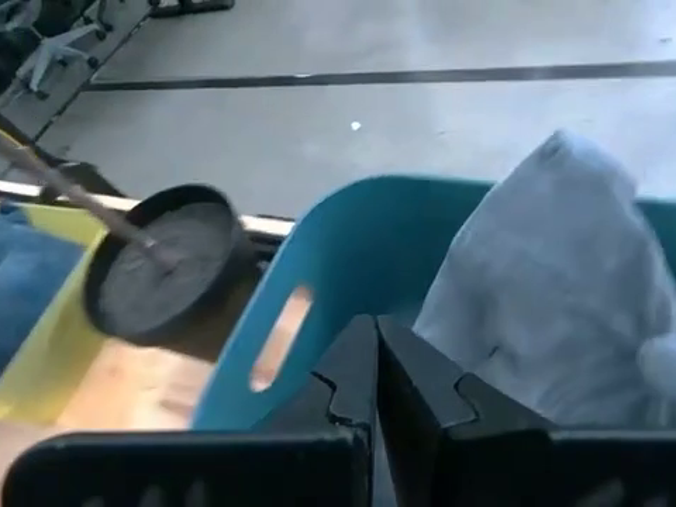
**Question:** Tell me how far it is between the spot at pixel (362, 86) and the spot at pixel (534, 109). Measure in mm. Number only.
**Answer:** 740

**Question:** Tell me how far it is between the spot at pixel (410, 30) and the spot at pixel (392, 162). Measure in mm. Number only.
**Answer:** 831

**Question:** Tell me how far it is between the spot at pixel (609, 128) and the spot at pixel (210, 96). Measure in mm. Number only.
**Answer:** 1835

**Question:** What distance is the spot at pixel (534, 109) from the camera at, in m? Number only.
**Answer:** 1.574

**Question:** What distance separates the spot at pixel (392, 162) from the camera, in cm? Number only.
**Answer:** 166.1

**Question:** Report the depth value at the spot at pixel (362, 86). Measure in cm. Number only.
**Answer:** 198.7

